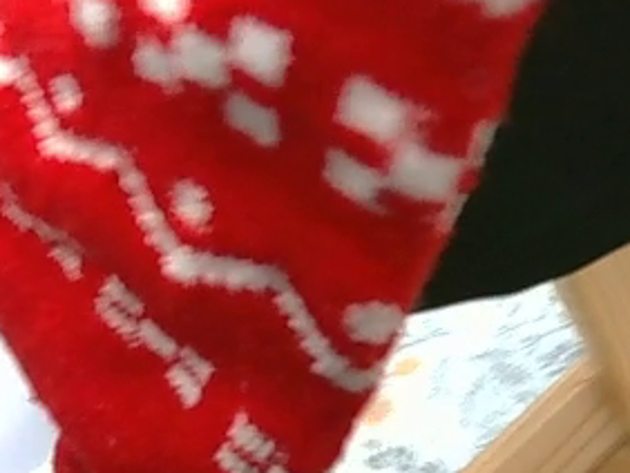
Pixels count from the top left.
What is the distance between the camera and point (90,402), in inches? approx. 3.2 in
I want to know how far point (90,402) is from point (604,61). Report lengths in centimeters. approx. 22.5 cm
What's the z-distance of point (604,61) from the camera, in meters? approx. 0.270 m
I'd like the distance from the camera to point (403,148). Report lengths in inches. approx. 2.5 in
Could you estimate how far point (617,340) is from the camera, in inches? approx. 15.9 in
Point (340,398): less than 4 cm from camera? no
